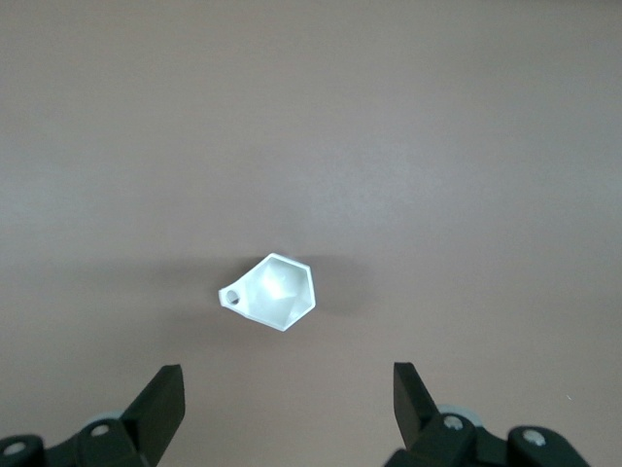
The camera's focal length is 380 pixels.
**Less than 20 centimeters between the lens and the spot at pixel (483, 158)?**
no

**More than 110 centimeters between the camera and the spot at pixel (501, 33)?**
no

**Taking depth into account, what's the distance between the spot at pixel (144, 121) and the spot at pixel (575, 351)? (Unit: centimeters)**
67.0 centimeters

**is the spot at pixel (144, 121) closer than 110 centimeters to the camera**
yes

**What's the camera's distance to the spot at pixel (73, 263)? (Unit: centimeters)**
50.8 centimeters

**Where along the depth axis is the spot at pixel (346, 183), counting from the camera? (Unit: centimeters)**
50.7 centimeters

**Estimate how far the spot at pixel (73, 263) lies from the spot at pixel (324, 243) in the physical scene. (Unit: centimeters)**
34.2 centimeters

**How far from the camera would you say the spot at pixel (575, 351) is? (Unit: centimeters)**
51.8 centimeters

